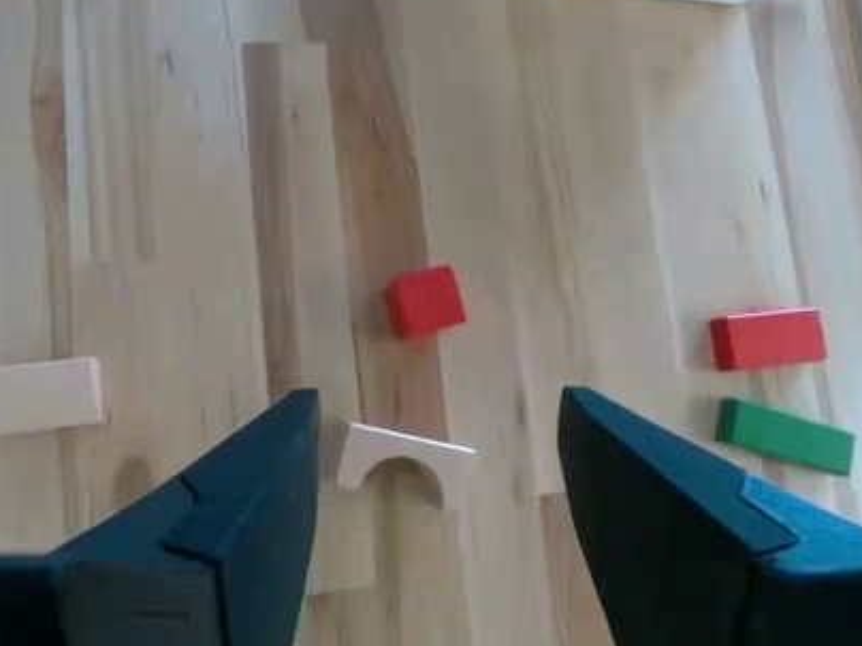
> Which edge should a side-to-side scan start from, right or left, if the green block @ 764,431 is meant to come ahead of the small red cube @ 423,297?
right
> If a laser dot intended for the green block @ 764,431 fell on the small red cube @ 423,297, would the dot be off to the left or right of where it should be?
left
